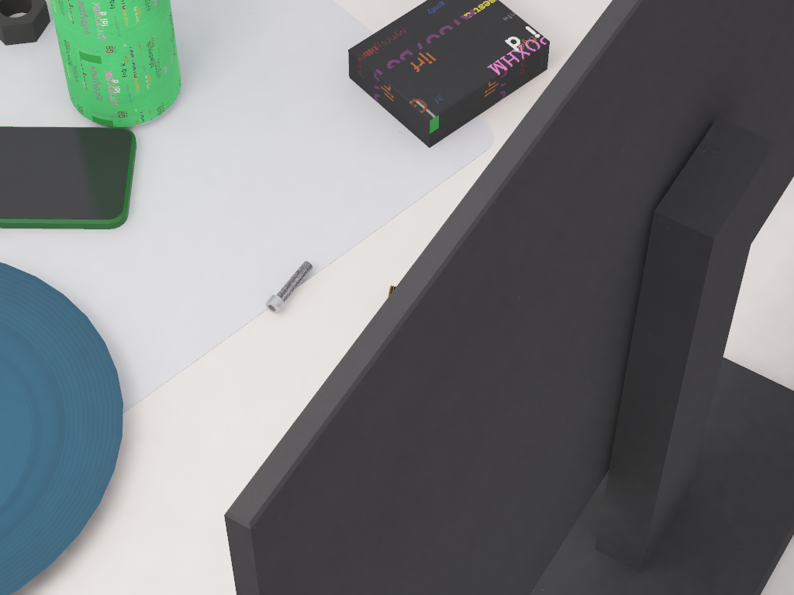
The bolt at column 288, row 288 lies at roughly 103.3 cm from the camera.
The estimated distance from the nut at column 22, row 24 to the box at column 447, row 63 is 25.6 cm.
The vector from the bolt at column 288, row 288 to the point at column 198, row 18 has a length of 21.8 cm.
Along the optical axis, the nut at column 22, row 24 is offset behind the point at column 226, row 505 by 17.1 cm.
